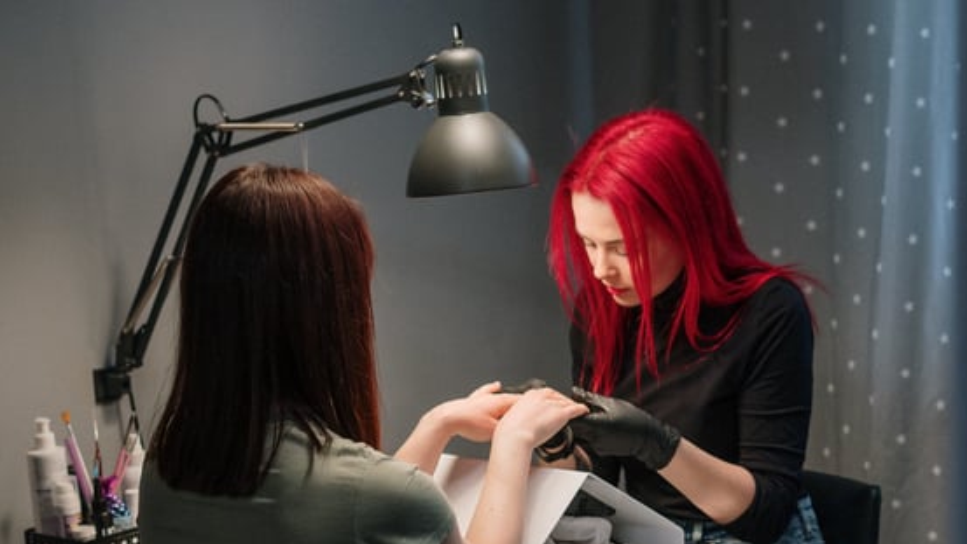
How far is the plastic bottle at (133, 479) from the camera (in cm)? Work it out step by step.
Edges: (139, 435), (129, 524)
Actual size ≈ 11.3 cm
Apparent size = √((139 − 129)² + (524 − 435)²) = 90 px
Focal length ≈ 1390 px
Depth = focal length × actual size ÷ apparent size = 1390 × 11.3 ÷ 90 = 174.5 cm
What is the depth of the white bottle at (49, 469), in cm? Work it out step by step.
Edges: (43, 416), (49, 535)
Actual size ≈ 14.6 cm
Apparent size = √((49 − 43)² + (535 − 416)²) = 119 px
Depth = focal length × actual size ÷ apparent size = 1390 × 14.6 ÷ 119 = 170.5 cm
